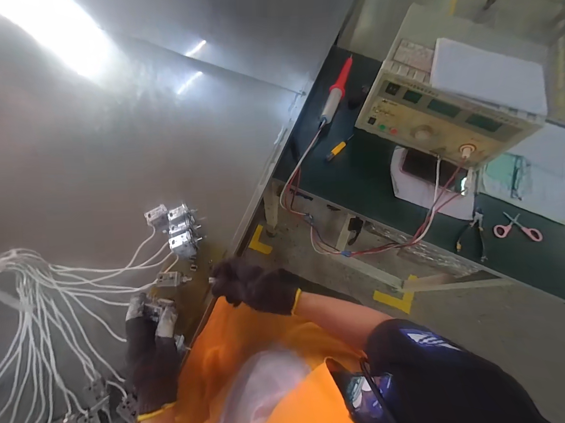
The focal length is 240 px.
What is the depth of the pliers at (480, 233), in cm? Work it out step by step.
Opposite edges: (477, 207), (482, 262)
True size parallel to the image plane ≈ 12.6 cm
Size in pixels = √((482 − 477)² + (262 − 207)²) = 55 px
Depth = focal length × true size ÷ size in pixels = 240 × 12.6 ÷ 55 = 55.0 cm
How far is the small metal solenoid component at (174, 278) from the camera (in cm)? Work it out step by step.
Opposite edges: (156, 279), (192, 278)
True size parallel to the image plane ≈ 6.1 cm
Size in pixels = √((192 − 156)² + (279 − 278)²) = 36 px
Depth = focal length × true size ÷ size in pixels = 240 × 6.1 ÷ 36 = 40.7 cm
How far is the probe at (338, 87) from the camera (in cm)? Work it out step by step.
Opposite edges: (348, 57), (326, 124)
True size parallel to the image plane ≈ 19.4 cm
Size in pixels = √((348 − 326)² + (124 − 57)²) = 71 px
Depth = focal length × true size ÷ size in pixels = 240 × 19.4 ÷ 71 = 65.6 cm
